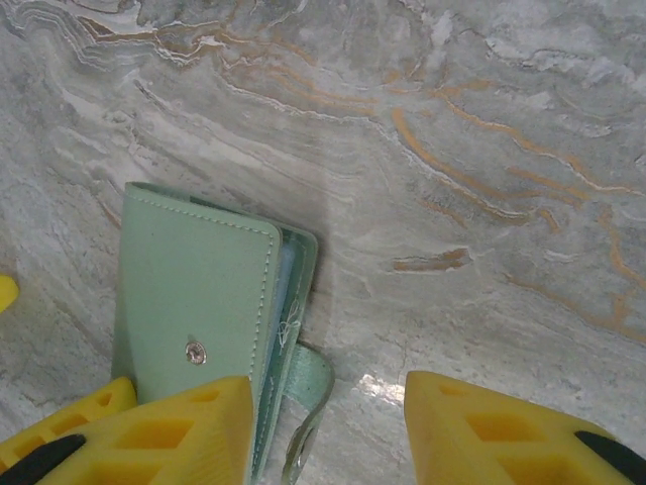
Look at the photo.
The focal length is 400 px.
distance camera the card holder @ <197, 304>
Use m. 0.134 m
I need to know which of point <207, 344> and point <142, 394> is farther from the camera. point <142, 394>
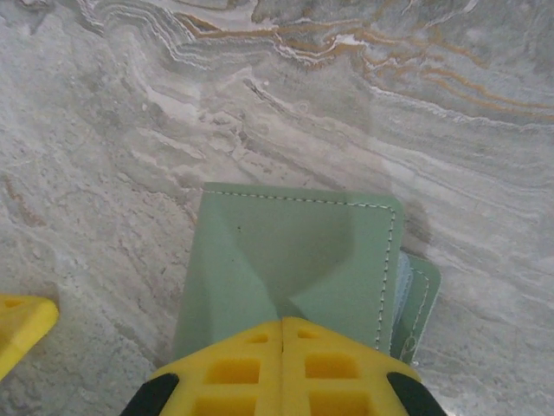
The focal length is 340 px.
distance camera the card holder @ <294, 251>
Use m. 0.105 m
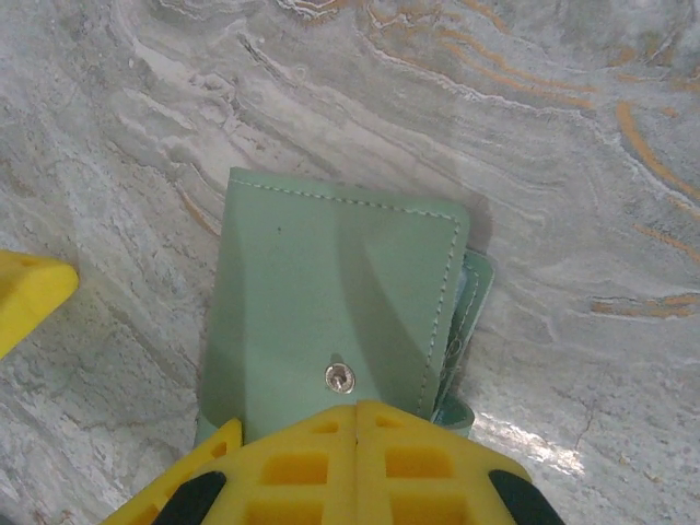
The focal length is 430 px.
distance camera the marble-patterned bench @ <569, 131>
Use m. 0.107 m
